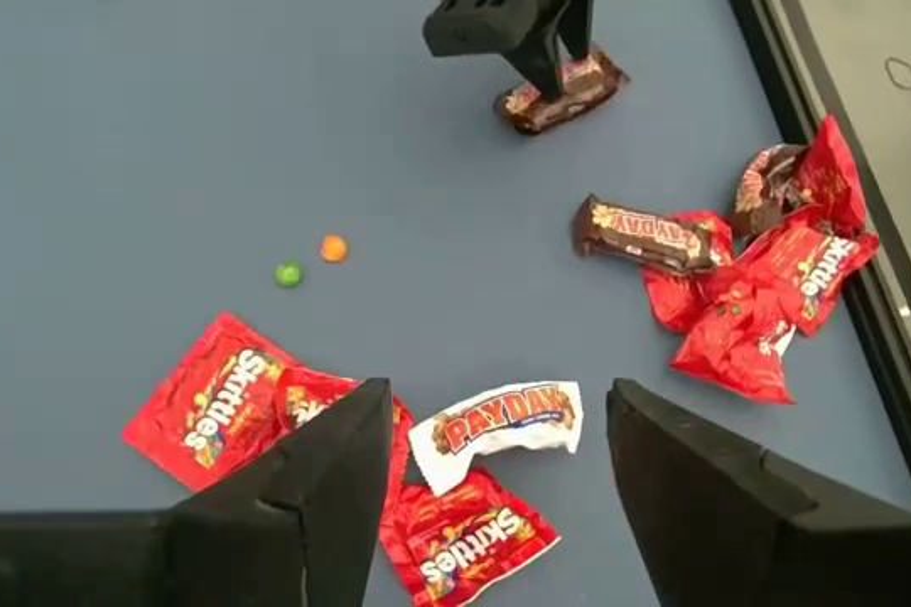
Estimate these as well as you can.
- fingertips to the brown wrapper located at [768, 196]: 34.6 cm.
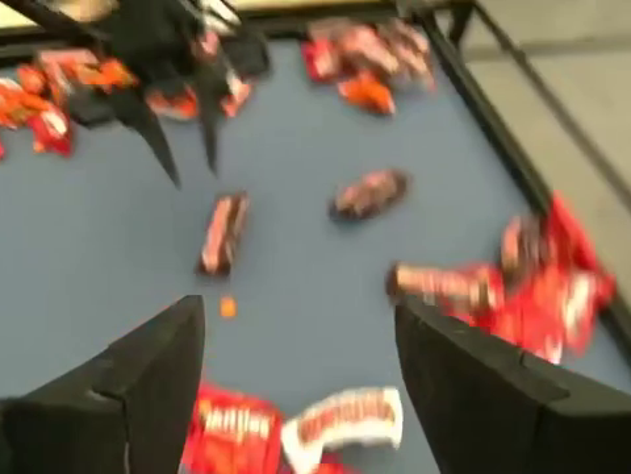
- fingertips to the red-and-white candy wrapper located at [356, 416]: 24.8 cm.
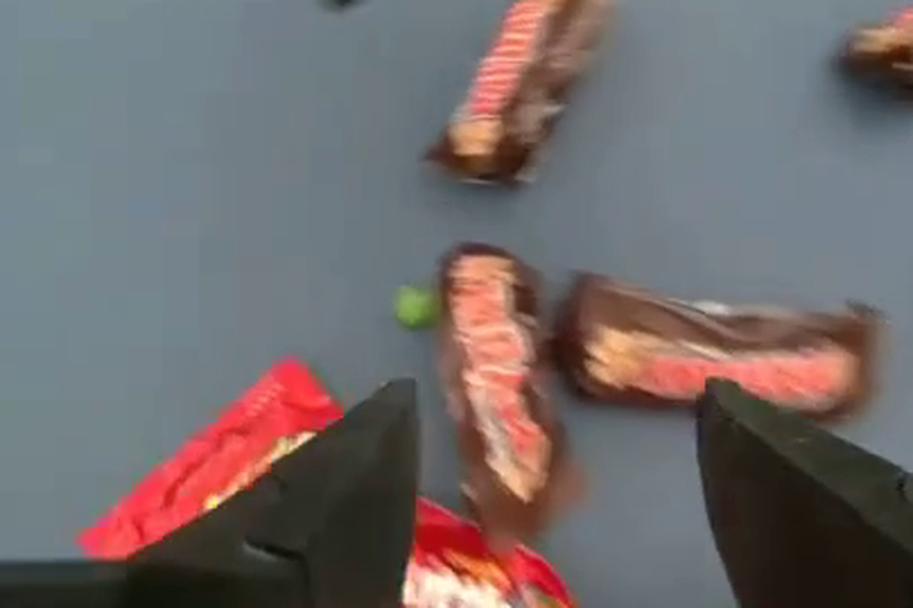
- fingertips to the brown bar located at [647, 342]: 11.2 cm.
